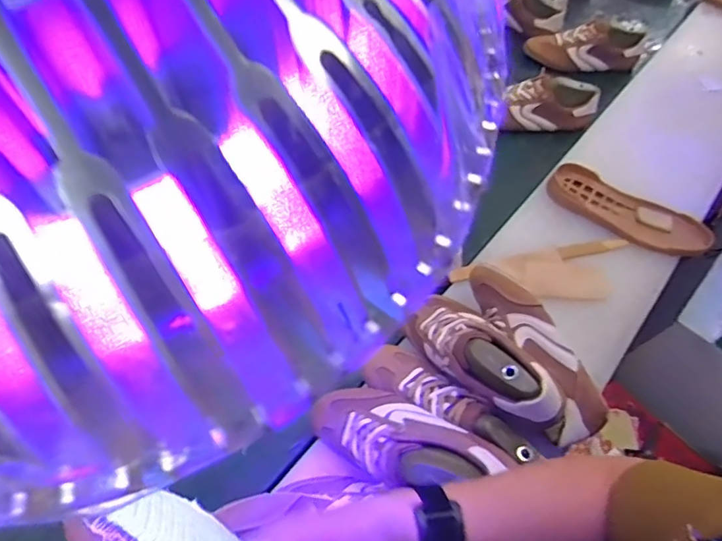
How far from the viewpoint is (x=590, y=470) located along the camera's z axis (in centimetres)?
40.6

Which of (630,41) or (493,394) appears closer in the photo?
(493,394)

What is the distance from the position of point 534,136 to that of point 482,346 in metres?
0.644

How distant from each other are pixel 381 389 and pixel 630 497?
0.978 ft

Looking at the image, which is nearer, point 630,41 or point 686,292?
point 686,292

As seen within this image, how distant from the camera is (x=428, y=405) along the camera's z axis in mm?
605

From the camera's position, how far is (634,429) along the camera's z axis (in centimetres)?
95.0

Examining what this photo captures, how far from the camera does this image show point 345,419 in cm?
59.5

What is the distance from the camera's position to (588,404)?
2.047 feet

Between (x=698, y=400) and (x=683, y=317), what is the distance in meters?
0.170

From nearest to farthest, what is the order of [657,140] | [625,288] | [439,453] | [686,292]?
[439,453] → [625,288] → [686,292] → [657,140]

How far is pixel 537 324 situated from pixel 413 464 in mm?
257

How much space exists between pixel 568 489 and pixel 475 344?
19.3 cm

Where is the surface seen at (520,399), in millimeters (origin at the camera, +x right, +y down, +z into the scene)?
(168, 136, 551)

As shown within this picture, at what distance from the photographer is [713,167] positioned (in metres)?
1.099

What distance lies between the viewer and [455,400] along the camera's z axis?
1.965 ft

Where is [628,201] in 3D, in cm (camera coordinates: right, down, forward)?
(44.6, -11.4, 87.8)

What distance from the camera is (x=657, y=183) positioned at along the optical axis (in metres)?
1.273

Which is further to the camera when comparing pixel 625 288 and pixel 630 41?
pixel 630 41

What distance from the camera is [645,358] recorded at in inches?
37.55

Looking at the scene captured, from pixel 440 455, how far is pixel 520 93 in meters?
0.787

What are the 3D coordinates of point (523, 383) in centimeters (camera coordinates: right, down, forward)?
(16.7, 11.7, 53.7)

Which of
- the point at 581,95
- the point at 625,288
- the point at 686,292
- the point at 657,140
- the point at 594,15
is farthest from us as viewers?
the point at 594,15
